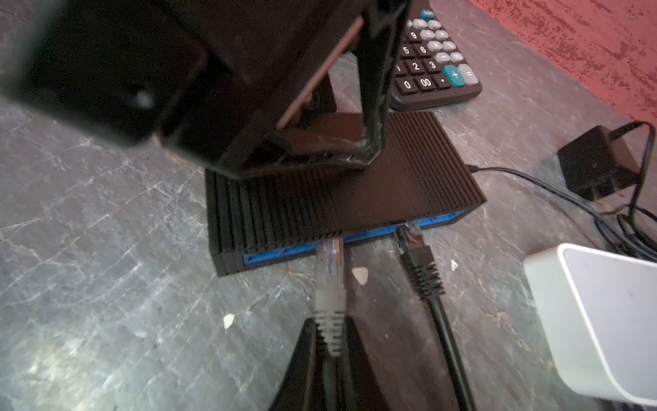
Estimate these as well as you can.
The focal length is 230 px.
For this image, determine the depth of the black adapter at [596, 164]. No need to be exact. It's 7in away.
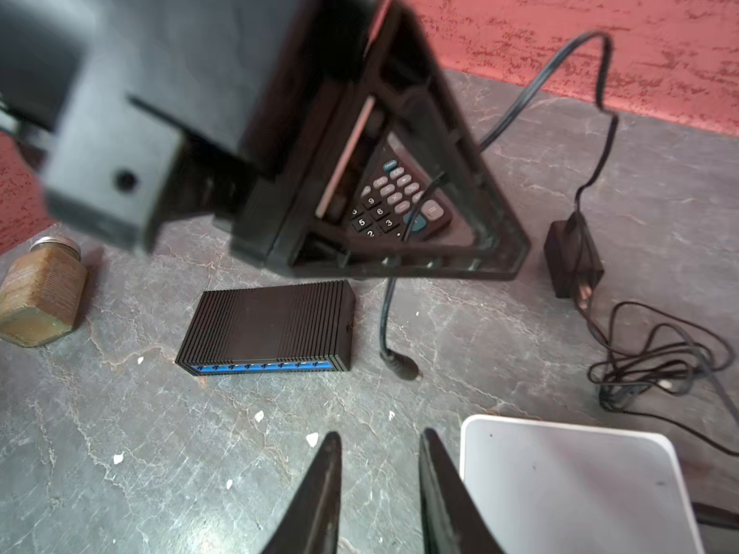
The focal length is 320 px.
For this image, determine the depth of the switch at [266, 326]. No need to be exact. It's 10in away.
